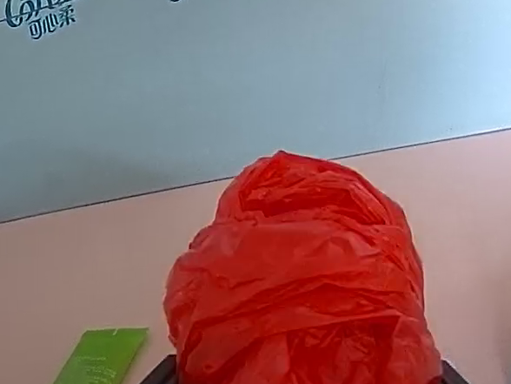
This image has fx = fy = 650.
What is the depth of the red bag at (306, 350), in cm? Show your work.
True span ~ 4.8 cm
Edges: (176, 355), (435, 347)
Span in pixels = sqrt((435 - 176)**2 + (355 - 347)**2) = 259 px
Depth = focal length * true span / span in pixels = 650 * 4.8 / 259 = 12.0 cm
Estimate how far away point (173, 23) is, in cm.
33.4
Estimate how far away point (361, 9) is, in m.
0.334
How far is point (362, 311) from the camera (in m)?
0.116
